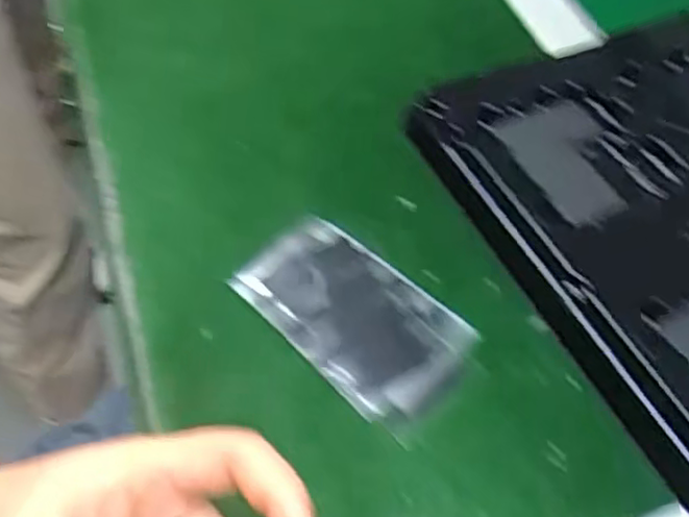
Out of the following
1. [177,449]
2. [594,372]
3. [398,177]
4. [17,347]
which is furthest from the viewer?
[17,347]

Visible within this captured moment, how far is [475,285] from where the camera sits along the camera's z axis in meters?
0.349

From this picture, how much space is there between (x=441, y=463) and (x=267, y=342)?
0.095 metres

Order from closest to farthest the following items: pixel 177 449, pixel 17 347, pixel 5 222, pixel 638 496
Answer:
pixel 177 449, pixel 638 496, pixel 5 222, pixel 17 347

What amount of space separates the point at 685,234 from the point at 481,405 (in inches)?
5.38

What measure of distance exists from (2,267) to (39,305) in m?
0.065

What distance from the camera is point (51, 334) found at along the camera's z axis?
773 millimetres

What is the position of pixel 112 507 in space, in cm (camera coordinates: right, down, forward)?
(-6.9, 7.4, 20.5)

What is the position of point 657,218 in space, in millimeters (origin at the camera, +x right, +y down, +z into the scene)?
(155, -20, 342)

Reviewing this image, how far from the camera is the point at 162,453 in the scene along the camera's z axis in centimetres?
20.9

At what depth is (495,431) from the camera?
0.305m

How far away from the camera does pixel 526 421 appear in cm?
30.9

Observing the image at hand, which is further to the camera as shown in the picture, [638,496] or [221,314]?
[221,314]

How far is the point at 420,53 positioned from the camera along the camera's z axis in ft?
1.642

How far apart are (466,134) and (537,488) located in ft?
0.626

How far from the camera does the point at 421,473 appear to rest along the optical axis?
290 millimetres

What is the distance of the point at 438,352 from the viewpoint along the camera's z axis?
32.5cm

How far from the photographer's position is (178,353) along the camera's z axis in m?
0.316

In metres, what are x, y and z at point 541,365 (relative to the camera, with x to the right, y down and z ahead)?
(0.094, 0.051, 0.328)

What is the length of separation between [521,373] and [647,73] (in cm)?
21.6

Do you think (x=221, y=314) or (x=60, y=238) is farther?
(x=60, y=238)

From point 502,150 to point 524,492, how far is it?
0.172 meters

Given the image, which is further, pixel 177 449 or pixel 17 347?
pixel 17 347
